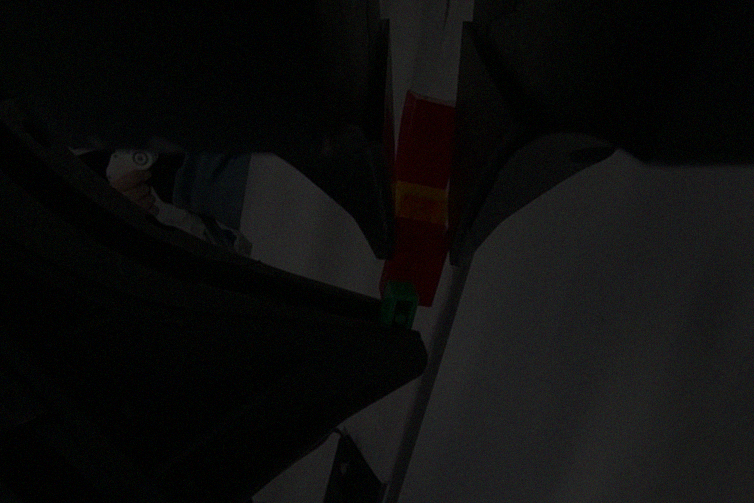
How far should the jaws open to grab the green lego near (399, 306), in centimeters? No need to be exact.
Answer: 1
